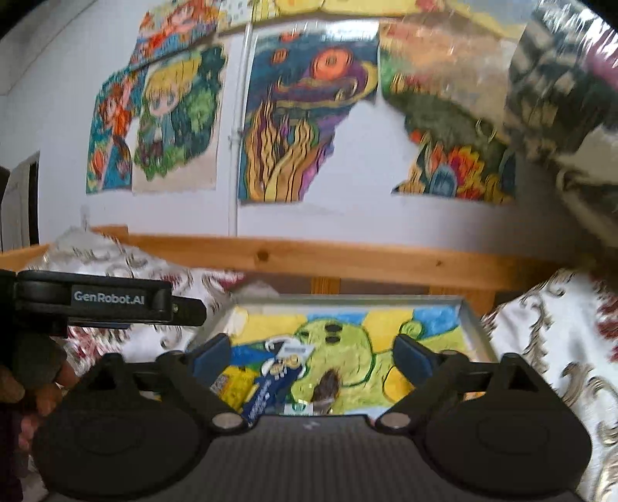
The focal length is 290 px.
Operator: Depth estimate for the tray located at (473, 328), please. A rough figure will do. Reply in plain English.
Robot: It's 0.32 m away.
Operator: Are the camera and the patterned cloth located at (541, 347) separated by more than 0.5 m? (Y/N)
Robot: N.
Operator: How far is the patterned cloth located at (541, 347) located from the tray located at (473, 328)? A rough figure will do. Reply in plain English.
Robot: Looks like 0.10 m.
